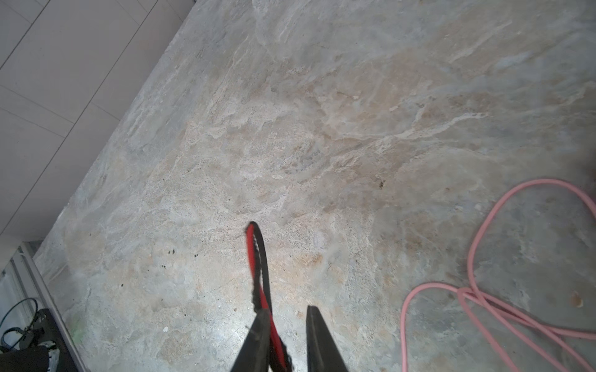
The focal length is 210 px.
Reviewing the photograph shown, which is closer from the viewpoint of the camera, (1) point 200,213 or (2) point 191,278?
(2) point 191,278

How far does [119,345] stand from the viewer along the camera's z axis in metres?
0.320

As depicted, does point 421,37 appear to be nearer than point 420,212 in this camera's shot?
No

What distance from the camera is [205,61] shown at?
449 mm

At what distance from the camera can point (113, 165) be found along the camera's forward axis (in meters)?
0.460

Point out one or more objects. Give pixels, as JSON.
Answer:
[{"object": "black-and-red cable", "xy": [258, 257]}]

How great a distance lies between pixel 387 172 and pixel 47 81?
67.6 centimetres

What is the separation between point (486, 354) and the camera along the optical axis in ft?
0.596

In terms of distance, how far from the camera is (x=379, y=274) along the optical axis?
22.6cm

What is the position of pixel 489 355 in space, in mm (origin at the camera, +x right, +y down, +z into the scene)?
(176, 125, 181)

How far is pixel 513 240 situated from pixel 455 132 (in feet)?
0.387

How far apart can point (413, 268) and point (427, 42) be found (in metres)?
0.281

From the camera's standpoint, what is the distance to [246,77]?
1.280 feet

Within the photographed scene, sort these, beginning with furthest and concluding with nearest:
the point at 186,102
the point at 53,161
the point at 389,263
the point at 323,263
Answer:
the point at 53,161 > the point at 186,102 > the point at 323,263 > the point at 389,263

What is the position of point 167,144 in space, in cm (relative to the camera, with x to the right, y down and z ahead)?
(-23.7, -10.3, 41.6)

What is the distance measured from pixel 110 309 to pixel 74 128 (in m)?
0.415

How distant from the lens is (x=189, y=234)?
33.3 centimetres

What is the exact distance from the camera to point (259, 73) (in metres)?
0.381
